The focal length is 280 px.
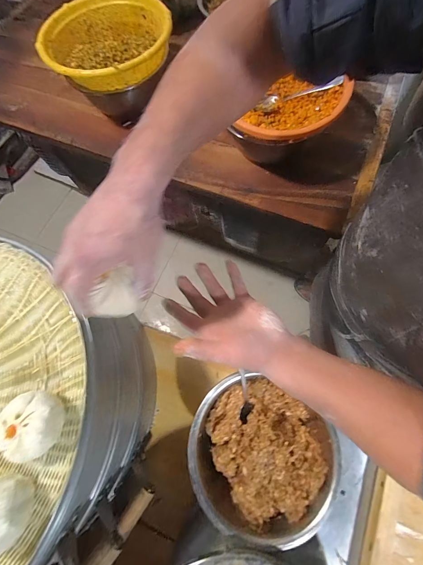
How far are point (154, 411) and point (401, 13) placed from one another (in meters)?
0.752

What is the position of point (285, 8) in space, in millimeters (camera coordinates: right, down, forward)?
(69, -252, 225)

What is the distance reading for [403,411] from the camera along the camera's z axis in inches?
12.26

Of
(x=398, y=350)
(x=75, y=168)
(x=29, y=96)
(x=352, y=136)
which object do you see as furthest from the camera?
(x=75, y=168)

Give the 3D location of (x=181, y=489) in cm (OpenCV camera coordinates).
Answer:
(-5.6, 41.9, 63.6)

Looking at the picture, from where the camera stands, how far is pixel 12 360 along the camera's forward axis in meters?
0.443

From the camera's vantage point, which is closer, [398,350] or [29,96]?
[398,350]

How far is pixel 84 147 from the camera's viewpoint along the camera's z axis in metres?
0.773

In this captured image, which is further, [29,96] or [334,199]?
[29,96]

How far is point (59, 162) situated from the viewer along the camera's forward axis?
1.639 meters

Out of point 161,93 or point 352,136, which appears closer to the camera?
point 161,93

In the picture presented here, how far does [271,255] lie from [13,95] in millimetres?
1159

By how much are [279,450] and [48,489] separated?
346mm

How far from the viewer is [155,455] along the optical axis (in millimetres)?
652

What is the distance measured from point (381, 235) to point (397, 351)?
0.447ft

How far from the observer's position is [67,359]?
42.9cm

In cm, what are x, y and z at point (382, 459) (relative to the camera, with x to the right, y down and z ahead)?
(19.3, 19.1, 32.2)

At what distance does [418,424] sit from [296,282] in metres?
1.145

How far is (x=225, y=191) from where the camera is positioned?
2.219 ft

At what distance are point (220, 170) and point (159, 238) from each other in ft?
1.587

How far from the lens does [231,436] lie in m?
0.534

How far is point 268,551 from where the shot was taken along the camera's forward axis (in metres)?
0.463

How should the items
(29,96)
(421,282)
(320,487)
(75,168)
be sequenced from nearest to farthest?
1. (421,282)
2. (320,487)
3. (29,96)
4. (75,168)
